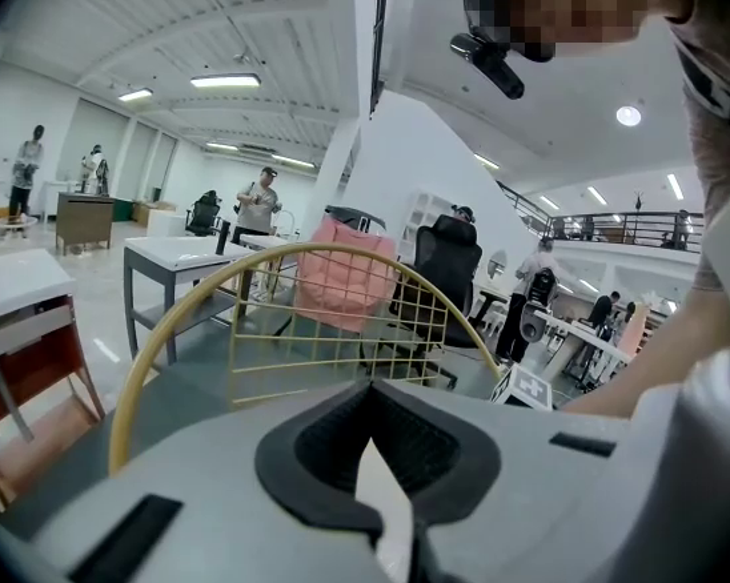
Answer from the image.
**Question:** Which of the spot at column 372, row 133 and the spot at column 260, row 241 is the camera farther from?
**Answer:** the spot at column 372, row 133

**Question:** Which of the spot at column 265, row 124 and the spot at column 335, row 378 is the camera farther from?
**Answer:** the spot at column 265, row 124

**Question:** Which of the spot at column 328, row 370 and the spot at column 217, row 152 is the camera farther from?
**Answer:** the spot at column 217, row 152

